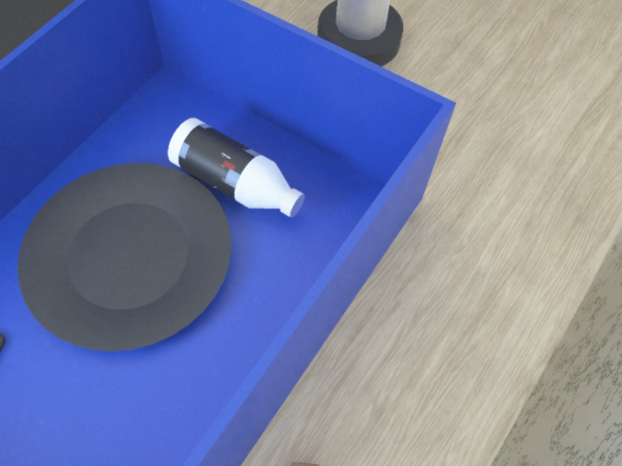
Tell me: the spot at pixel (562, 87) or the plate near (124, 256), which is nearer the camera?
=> plate near (124, 256)
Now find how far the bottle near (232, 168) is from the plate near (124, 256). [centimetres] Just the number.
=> 15.7
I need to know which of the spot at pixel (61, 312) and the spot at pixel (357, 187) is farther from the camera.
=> spot at pixel (357, 187)
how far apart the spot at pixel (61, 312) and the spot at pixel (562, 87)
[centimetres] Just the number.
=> 68.7
